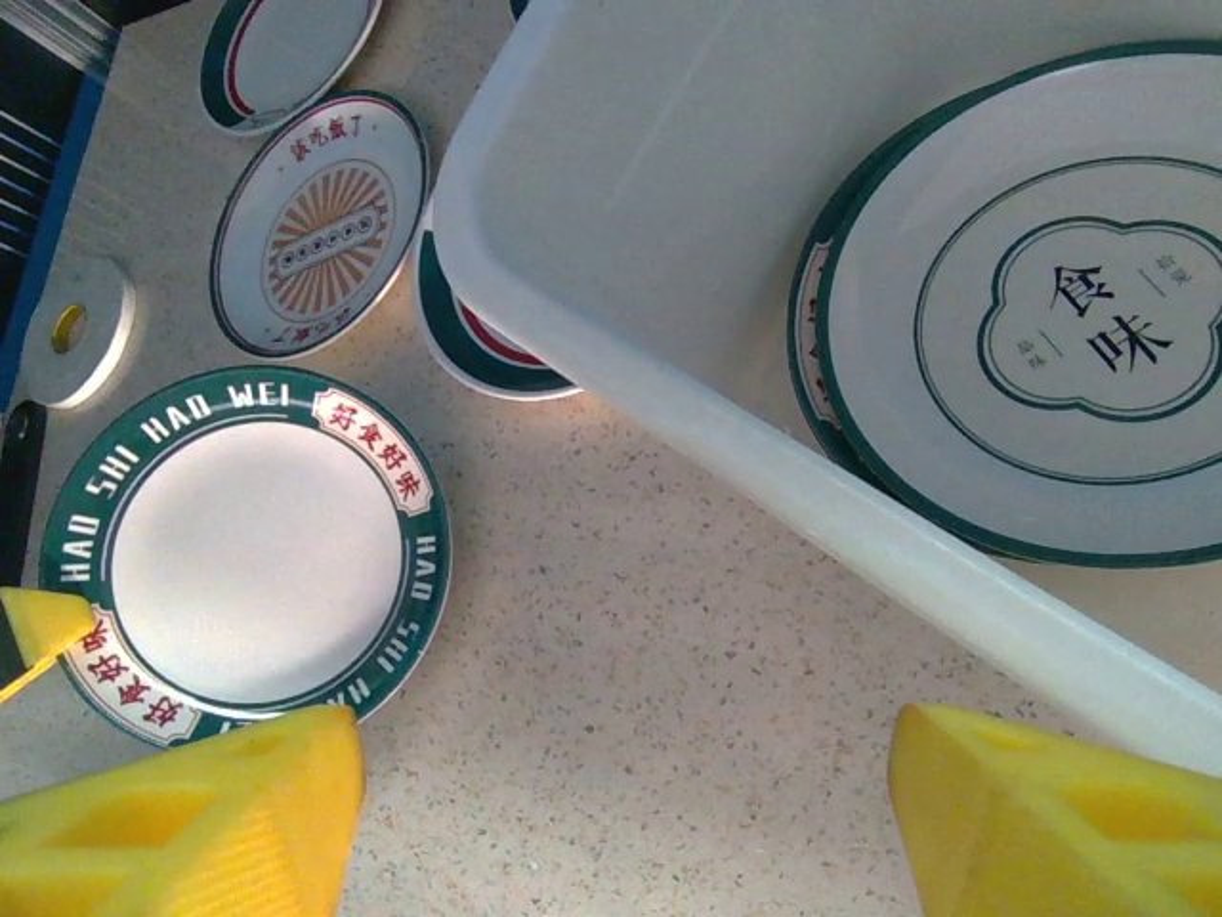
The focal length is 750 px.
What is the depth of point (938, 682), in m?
0.269
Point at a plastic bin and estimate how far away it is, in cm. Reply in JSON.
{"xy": [646, 157], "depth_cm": 22.0}
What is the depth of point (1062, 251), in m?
0.257
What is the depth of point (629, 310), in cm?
23.7
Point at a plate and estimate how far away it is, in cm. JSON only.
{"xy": [252, 526], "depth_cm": 37.4}
